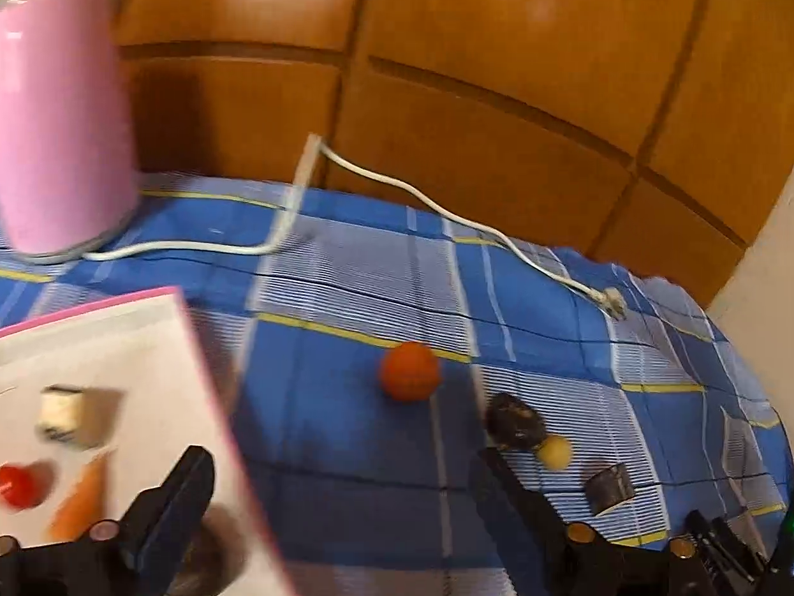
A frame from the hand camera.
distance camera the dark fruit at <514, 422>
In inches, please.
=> 9.0 in.
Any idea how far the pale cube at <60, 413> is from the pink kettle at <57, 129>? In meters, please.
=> 0.208 m.
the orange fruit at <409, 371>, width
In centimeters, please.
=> 3.9 cm.
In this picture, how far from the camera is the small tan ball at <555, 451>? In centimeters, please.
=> 22.7 cm.
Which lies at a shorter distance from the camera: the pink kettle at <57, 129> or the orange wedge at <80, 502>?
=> The orange wedge.
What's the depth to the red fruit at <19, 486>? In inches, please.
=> 5.4 in.
